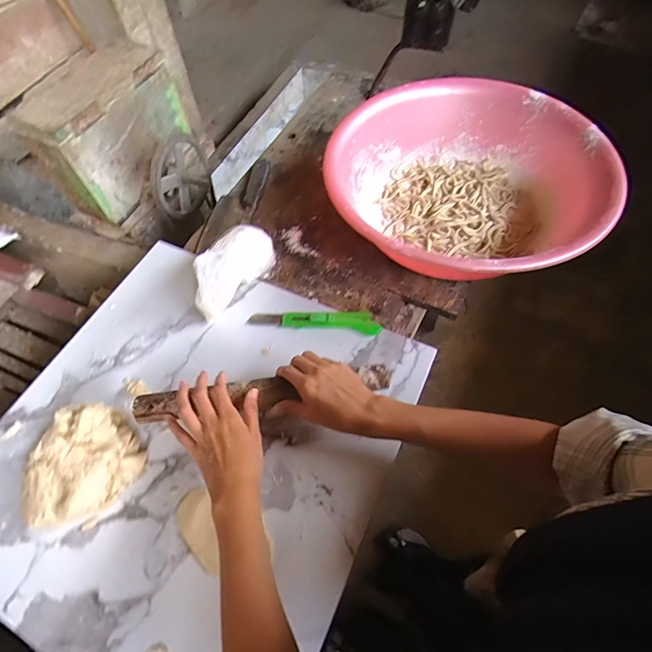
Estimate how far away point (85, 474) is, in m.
0.407
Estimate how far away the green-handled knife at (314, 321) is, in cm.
56.2
